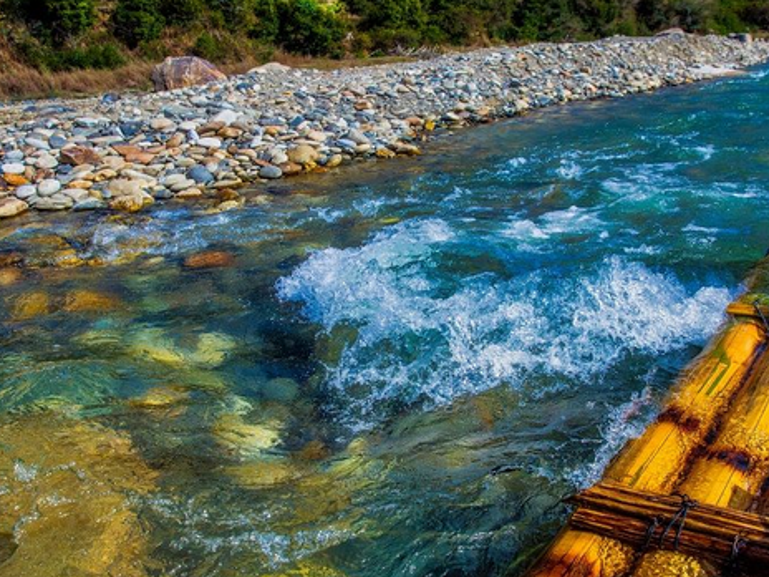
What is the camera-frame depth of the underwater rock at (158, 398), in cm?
412.5
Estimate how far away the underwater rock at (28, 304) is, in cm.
586.3
